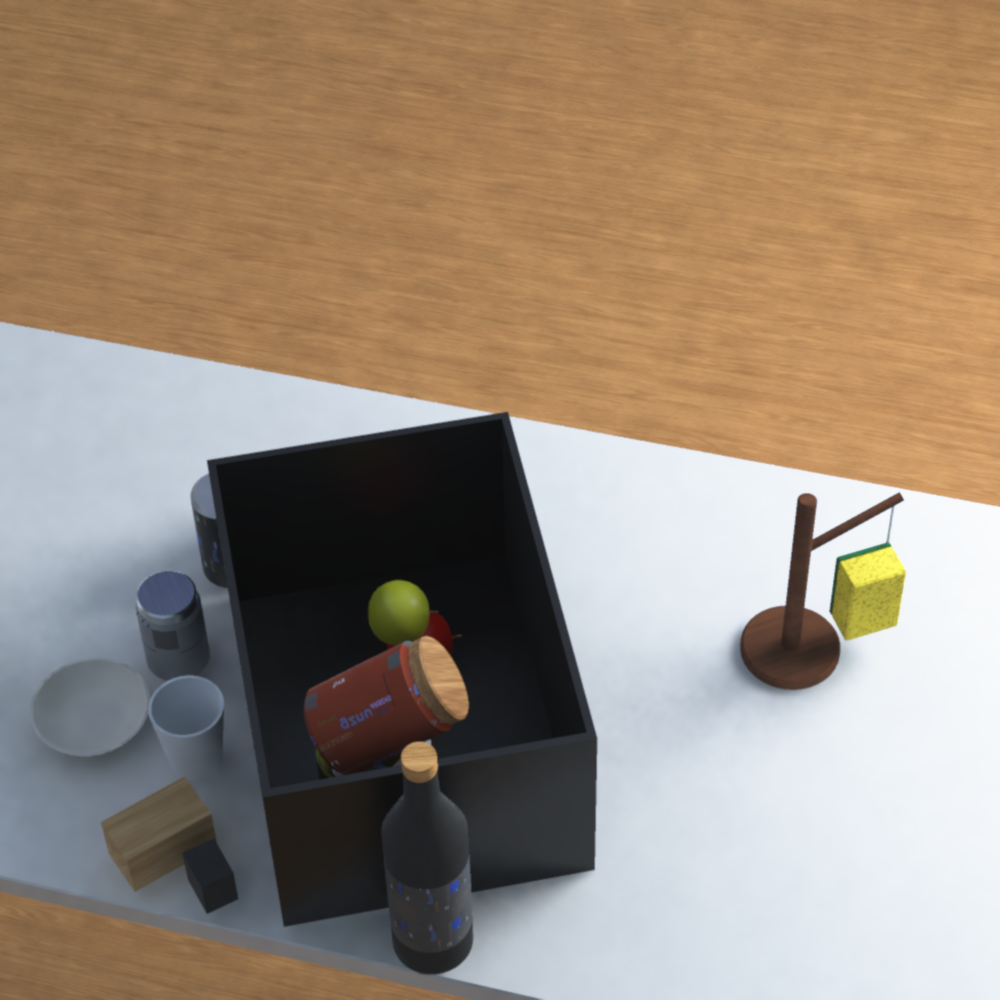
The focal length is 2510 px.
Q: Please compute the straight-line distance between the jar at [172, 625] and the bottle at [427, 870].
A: 1.4 feet
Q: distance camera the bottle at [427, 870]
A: 7.2 feet
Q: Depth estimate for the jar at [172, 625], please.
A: 8.1 feet
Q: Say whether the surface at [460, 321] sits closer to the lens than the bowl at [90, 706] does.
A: no
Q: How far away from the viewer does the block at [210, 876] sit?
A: 7.7 feet
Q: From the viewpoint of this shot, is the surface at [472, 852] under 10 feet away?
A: yes
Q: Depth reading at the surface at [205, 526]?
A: 8.4 feet
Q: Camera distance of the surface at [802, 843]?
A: 7.9 feet
